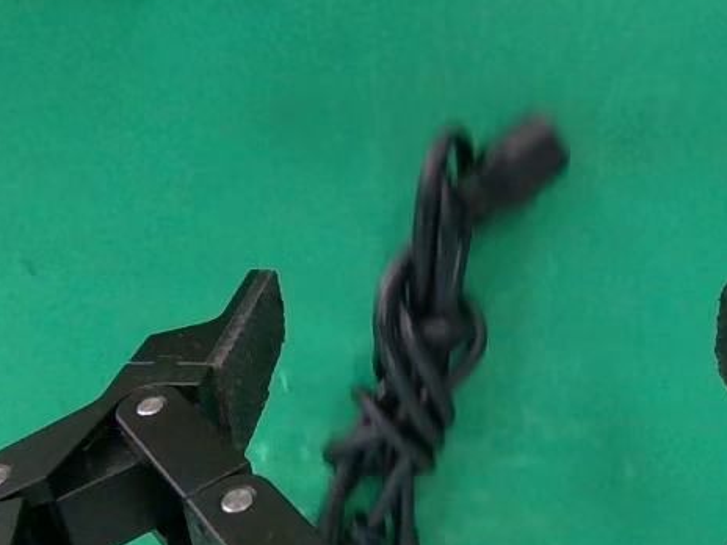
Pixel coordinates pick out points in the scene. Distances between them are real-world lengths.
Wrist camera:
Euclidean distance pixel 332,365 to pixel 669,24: 16.7 centimetres
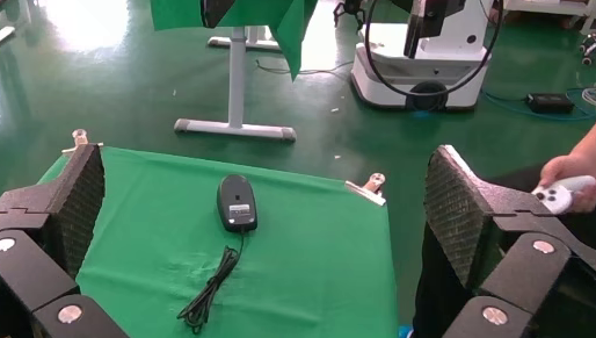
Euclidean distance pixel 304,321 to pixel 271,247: 15.7 centimetres
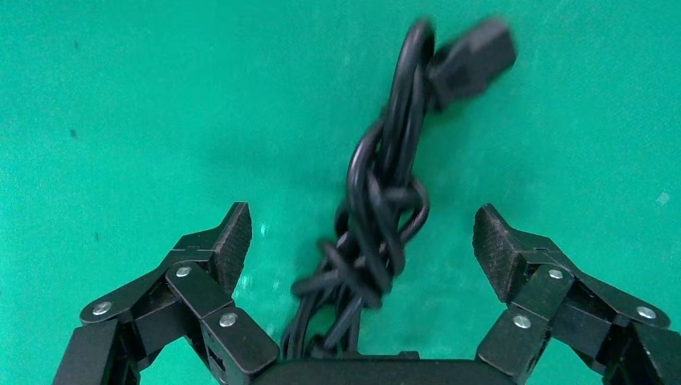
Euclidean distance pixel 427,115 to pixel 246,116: 8.0 centimetres
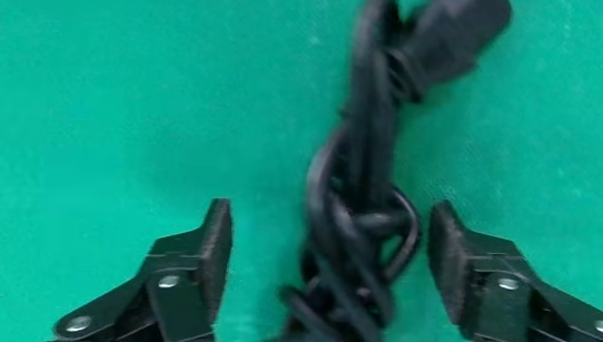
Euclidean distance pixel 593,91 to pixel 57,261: 19.5 centimetres
